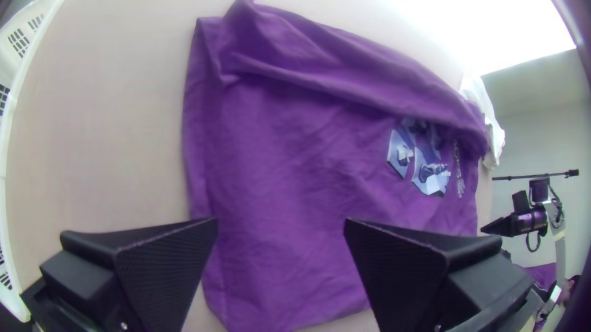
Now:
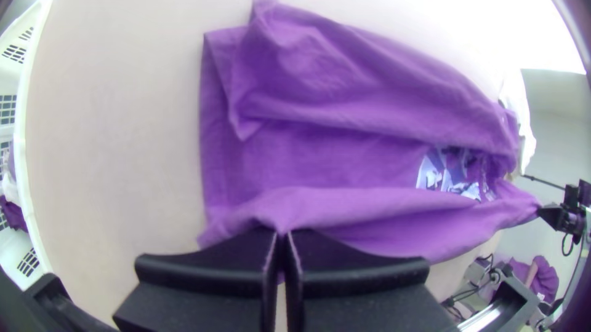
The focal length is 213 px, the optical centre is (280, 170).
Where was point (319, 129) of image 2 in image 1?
[291, 91]
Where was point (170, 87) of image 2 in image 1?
[164, 57]
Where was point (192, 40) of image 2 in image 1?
[186, 26]
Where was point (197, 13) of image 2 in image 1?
[192, 9]
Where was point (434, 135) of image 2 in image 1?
[397, 106]
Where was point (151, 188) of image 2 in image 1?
[130, 142]
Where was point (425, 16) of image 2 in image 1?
[377, 21]
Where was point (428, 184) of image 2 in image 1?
[399, 157]
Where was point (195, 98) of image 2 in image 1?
[184, 65]
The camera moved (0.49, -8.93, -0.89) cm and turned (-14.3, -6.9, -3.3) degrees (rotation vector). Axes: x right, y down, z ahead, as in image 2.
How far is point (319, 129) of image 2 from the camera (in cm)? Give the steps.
In image 1: (291, 91)
Lens distortion: small
Corrected for the turn = (291, 91) rotated by (14.3, 6.9, 3.3) degrees = (328, 23)
Disparity in y = 23 − 129 = -106 px
Pixels from centre = 23 − 170 = -147 px
Depth = (focal length × move down − pixels from centre × move ahead) / disparity = (213 × (-8.93) − (-147) × (-0.89)) / (-106) = (-1902.09 − 130.83) / (-106) = -2032.92 / (-106) = 19.2 cm
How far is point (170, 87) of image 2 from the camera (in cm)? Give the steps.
In image 1: (164, 57)
Lens distortion: too large to triangulate
Estimated depth ≈ 15.7 cm
